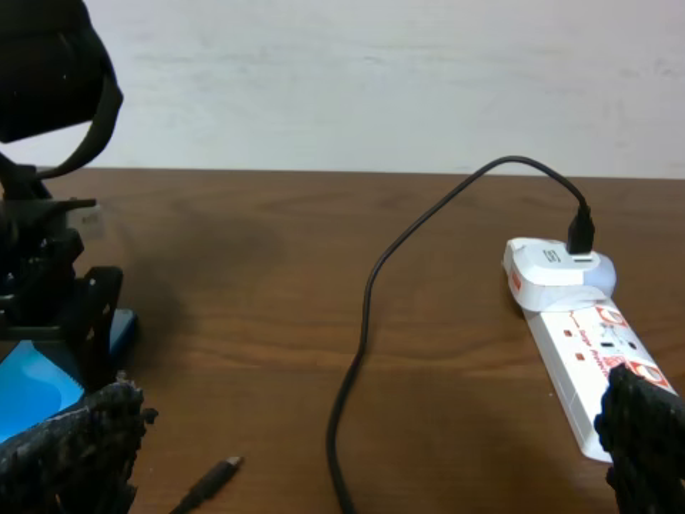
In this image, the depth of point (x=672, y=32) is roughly 48.2 centimetres.
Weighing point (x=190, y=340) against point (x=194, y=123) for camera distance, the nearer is point (x=190, y=340).
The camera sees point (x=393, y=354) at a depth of 32.9 centimetres.
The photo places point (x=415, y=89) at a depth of 53.8 centimetres.
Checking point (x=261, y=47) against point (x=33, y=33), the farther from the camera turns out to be point (x=261, y=47).
